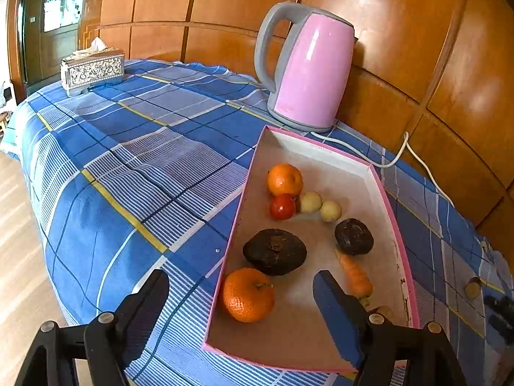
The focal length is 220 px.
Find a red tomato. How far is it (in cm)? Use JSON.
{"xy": [282, 207], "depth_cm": 21.6}
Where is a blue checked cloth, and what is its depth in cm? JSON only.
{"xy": [126, 161], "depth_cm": 24.7}
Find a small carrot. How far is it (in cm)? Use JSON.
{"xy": [355, 278], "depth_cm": 18.0}
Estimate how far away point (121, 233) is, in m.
0.185
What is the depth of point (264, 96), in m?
0.485
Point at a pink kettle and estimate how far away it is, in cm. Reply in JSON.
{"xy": [309, 70], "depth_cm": 32.0}
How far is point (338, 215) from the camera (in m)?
0.228
